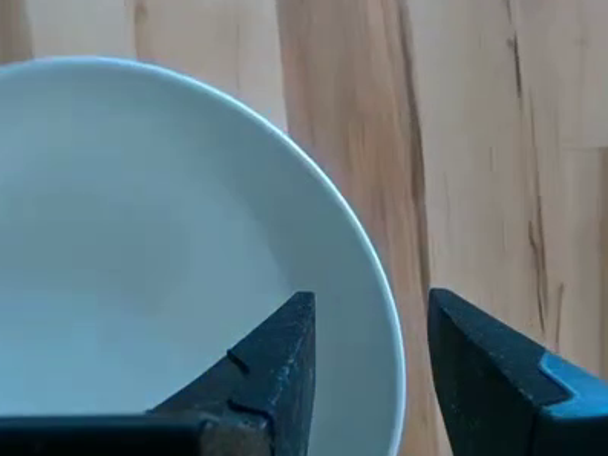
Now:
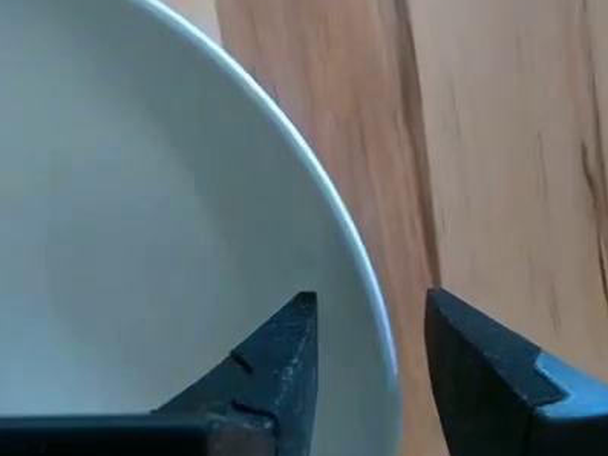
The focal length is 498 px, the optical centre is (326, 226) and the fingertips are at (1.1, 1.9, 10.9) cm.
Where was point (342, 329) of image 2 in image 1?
[360, 337]
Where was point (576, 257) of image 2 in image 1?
[523, 296]
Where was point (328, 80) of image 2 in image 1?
[361, 162]
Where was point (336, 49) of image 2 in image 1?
[368, 142]
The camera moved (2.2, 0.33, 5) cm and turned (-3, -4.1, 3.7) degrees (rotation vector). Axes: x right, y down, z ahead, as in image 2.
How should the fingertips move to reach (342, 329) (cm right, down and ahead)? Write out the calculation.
In image 1: (360, 337)
Lens distortion: small
With the camera's turn undone = (360, 337) rotated by (3, 4.1, -3.7) degrees = (402, 307)
Disparity in x = 402 - 342 = 60 px
Pixels from centre = 402 - 326 = 76 px
Depth = (focal length * move right - pixels from centre * move ahead) / disparity = (498 * 2.2 - 76 * 5) / 60 = (1095.6 - 380) / 60 = 715.6 / 60 = 11.9 cm
Right of the camera = (x - centre x) * depth / focal length = (342 - 326) * 11.9 / 498 = 0.4 cm
Down from the camera = (y - centre y) * depth / focal length = (329 - 226) * 11.9 / 498 = 2.5 cm
Offset = (right, down, depth) - fingertips = (0.4, 2.5, 11.9) - (1.1, 1.9, 10.9) = (-0.7, 0.6, 1.0) cm
Between the fingers? maybe
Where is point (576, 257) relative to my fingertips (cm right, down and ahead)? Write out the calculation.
In image 1: (523, 296)
Lens distortion: small
With the camera's turn undone = (523, 296) rotated by (3, 4.1, -3.7) degrees = (568, 257)
Disparity in x = 568 - 576 = -8 px, too small to triangulate
Depth by eye ~ 11.5 cm
Right of the camera = (x - centre x) * depth / focal length = (576 - 326) * 11.5 / 498 = 5.8 cm
Down from the camera = (y - centre y) * depth / focal length = (257 - 226) * 11.5 / 498 = 0.7 cm
Offset = (right, down, depth) - fingertips = (5.8, 0.7, 11.5) - (1.1, 1.9, 10.9) = (4.7, -1.2, 0.6) cm
Between the fingers? maybe
